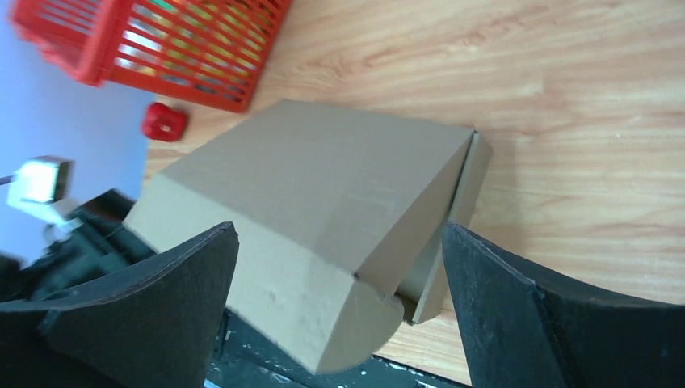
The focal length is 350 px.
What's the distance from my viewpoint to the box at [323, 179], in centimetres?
28.8 centimetres.

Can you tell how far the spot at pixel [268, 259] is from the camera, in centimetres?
23.5 centimetres.

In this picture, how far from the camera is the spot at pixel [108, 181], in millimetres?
743 millimetres.

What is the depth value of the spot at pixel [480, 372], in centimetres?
11.0 centimetres.

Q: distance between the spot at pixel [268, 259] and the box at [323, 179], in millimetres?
85 millimetres.

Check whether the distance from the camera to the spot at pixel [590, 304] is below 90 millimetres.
Yes.

